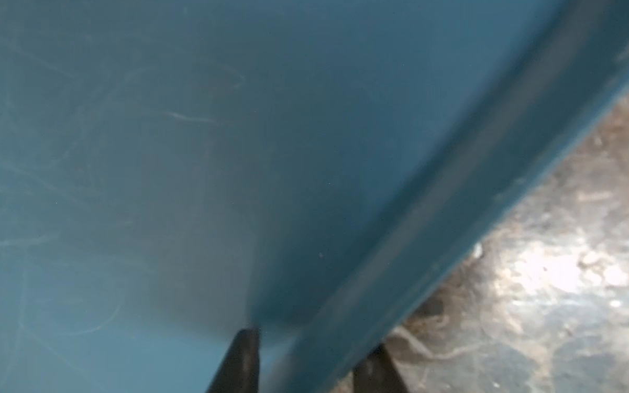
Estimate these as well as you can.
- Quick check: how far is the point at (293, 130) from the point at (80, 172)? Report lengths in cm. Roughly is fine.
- Around 6 centimetres, point to point.
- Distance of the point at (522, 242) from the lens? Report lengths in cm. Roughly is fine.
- Somewhere near 8 centimetres.
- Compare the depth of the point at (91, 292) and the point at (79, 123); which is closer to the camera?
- It looks like the point at (79, 123) is nearer.
